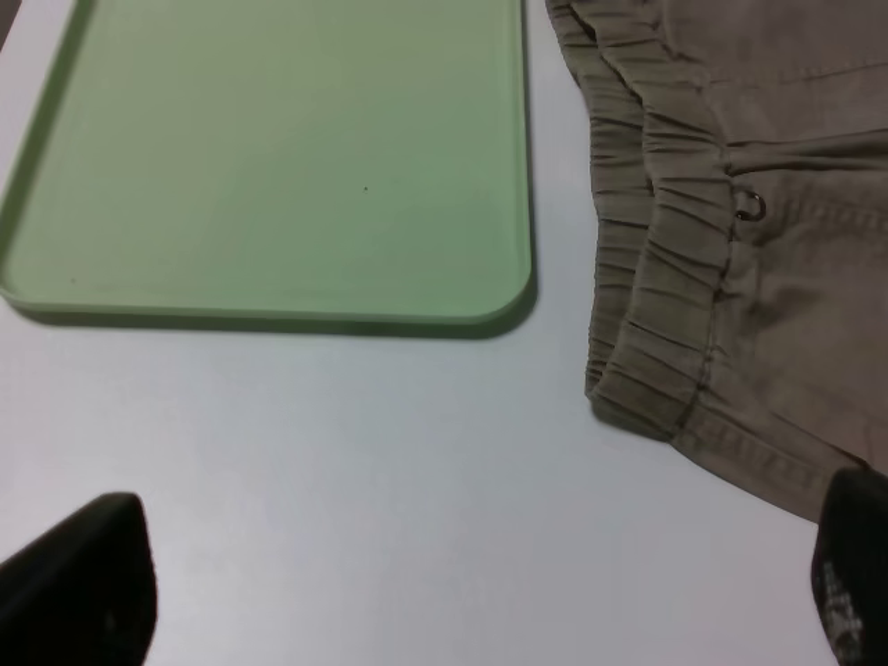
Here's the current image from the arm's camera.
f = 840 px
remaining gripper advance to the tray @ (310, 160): 35 centimeters
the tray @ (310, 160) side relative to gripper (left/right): Left
